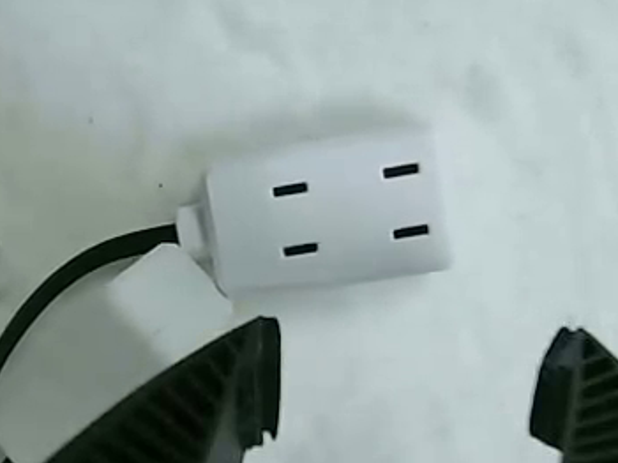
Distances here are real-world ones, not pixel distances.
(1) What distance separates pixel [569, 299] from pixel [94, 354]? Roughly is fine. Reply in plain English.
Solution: It comes to 10 centimetres.
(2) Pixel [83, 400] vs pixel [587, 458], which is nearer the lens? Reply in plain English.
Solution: It's pixel [587, 458].
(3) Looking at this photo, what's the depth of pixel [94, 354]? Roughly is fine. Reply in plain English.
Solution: Roughly 16 centimetres.
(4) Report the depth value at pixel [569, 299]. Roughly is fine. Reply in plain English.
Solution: Somewhere near 17 centimetres.
